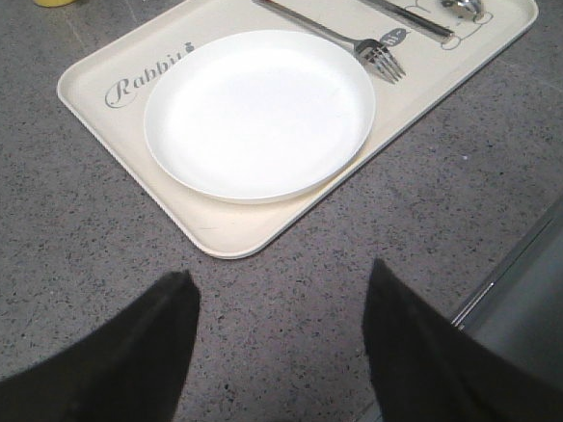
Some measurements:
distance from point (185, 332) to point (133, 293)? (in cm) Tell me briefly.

22.3 centimetres or so.

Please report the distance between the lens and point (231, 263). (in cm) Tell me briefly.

Somewhere near 32.3 centimetres.

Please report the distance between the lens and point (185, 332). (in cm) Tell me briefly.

It's roughly 11.1 centimetres from the lens.

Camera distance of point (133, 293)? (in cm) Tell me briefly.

Maybe 31.9 centimetres.

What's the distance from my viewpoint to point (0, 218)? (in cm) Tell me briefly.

Maybe 36.5 centimetres.

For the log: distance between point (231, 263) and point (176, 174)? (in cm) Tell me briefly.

It comes to 8.3 centimetres.

